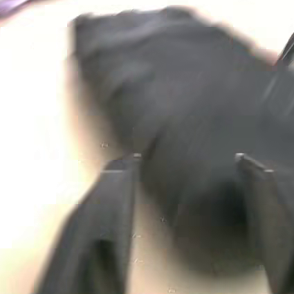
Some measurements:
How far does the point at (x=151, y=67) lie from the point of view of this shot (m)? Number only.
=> 0.210
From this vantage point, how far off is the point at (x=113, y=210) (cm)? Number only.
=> 7.2
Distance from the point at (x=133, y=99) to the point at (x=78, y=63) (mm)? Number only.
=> 86
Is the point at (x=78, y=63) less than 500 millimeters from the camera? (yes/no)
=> Yes
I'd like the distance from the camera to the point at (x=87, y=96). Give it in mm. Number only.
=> 230
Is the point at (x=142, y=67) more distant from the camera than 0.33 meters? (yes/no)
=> No
